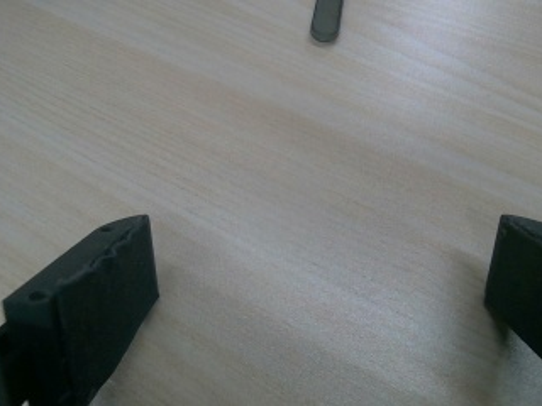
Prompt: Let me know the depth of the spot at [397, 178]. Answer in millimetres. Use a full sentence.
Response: The camera sees the spot at [397, 178] at a depth of 116 millimetres.

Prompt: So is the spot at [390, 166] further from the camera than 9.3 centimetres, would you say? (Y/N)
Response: Y

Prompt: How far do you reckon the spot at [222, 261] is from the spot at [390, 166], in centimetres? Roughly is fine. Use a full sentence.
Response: A straight line from the spot at [222, 261] to the spot at [390, 166] would be 6 centimetres long.

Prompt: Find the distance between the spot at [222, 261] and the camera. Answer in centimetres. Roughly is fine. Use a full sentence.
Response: From the lens, the spot at [222, 261] is about 11 centimetres away.

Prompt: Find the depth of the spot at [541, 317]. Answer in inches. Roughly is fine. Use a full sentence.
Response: Seen from the camera, the spot at [541, 317] lies at a depth of 3 inches.

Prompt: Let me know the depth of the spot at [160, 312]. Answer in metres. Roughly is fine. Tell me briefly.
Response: The spot at [160, 312] sits 0.10 metres from the camera.

